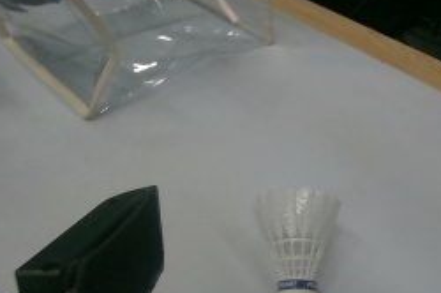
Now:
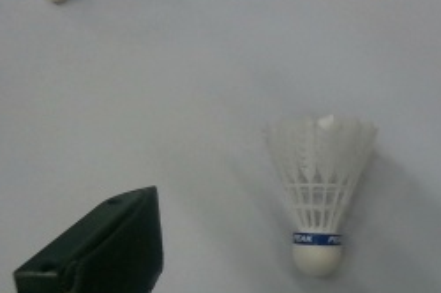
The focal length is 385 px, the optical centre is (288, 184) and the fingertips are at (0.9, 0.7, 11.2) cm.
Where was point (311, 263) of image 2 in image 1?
out of view
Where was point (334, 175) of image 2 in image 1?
[310, 232]
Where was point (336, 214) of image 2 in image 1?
[312, 264]
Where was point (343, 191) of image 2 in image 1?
[317, 246]
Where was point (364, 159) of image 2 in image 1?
[331, 226]
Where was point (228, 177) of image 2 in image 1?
[222, 245]
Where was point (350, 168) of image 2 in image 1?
[321, 228]
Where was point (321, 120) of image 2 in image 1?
[300, 190]
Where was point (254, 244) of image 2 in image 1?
out of view
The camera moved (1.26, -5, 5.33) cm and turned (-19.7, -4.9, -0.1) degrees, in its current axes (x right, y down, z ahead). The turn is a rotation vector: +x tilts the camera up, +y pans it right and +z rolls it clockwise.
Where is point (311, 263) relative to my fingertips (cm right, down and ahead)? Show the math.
In image 1: out of view, so can't triangulate
Estimated depth: about 19.5 cm
Right of the camera = (x - centre x) * depth / focal length = (311 - 288) * 19.5 / 385 = 1.2 cm
Down from the camera = (y - centre y) * depth / focal length = (263 - 184) * 19.5 / 385 = 4.0 cm
Offset = (right, down, depth) - fingertips = (1.2, 4.0, 19.5) - (0.9, 0.7, 11.2) = (0.3, 3.3, 8.3) cm
Would closing now pinch that exact spot? no
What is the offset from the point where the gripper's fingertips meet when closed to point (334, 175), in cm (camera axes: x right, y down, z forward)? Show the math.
In image 1: (310, 232)
Lens distortion: small
With the camera's turn undone = (310, 232) rotated by (19.7, 4.9, 0.1) degrees = (344, 98)
Shift in y = 98 - 175 = -77 px
Pixels from centre = 98 - 184 = -86 px
Depth = (focal length * move down - pixels from centre * move ahead) / shift = (385 * (-5) - (-86) * 5.33) / (-77) = (-1925 - (-458.38)) / (-77) = -1466.62 / (-77) = 19.0 cm
Right of the camera = (x - centre x) * depth / focal length = (334 - 288) * 19.0 / 385 = 2.3 cm
Down from the camera = (y - centre y) * depth / focal length = (175 - 184) * 19.0 / 385 = -0.4 cm
Offset = (right, down, depth) - fingertips = (2.3, -0.4, 19.0) - (0.9, 0.7, 11.2) = (1.4, -1.1, 7.8) cm
Would closing now pinch that exact spot? no
